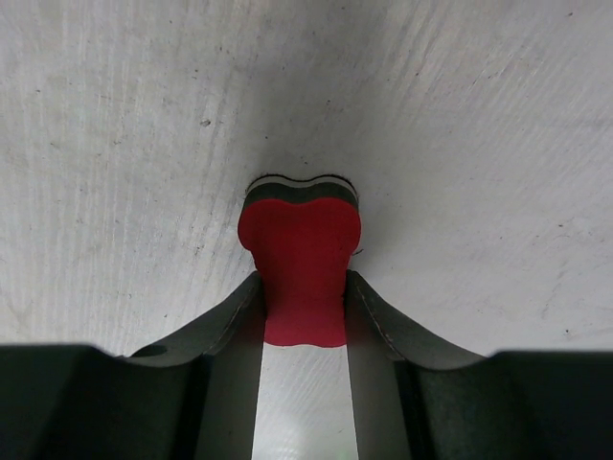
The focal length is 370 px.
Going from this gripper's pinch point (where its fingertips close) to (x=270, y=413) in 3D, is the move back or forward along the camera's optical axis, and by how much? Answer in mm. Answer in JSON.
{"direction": "forward", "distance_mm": 74}

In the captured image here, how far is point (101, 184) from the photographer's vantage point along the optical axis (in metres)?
0.127

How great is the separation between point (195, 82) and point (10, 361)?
91 mm

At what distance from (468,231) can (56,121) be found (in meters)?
0.142

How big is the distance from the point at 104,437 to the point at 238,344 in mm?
49

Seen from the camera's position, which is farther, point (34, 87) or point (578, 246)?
point (578, 246)

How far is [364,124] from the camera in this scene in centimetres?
11.2

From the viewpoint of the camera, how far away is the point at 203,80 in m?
0.106

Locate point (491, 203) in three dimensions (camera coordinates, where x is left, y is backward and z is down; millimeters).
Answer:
(-63, -128, -11)

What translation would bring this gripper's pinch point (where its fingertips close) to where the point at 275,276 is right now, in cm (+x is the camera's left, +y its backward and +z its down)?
(1.0, 1.9, -0.3)

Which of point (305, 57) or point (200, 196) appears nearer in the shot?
point (305, 57)

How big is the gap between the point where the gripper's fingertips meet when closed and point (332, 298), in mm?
17

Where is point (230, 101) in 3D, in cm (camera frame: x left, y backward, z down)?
(2.3, -10.9, -3.9)

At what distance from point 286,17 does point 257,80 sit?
0.059 ft

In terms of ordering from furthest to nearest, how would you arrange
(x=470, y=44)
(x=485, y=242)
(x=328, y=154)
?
(x=485, y=242) → (x=328, y=154) → (x=470, y=44)

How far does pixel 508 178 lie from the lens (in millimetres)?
122

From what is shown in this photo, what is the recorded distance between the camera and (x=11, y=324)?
0.581ft

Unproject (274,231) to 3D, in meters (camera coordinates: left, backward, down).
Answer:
(0.011, -0.119, -0.001)

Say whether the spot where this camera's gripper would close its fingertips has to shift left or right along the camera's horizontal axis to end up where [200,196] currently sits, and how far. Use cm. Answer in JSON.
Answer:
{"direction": "left", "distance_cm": 3.6}

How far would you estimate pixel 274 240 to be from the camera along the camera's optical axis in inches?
4.77

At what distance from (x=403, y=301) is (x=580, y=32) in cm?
10.7

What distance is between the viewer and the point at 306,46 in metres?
0.099

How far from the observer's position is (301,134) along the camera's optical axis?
4.51 inches

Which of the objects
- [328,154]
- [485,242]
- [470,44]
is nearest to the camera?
[470,44]

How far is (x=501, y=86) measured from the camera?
0.342 feet
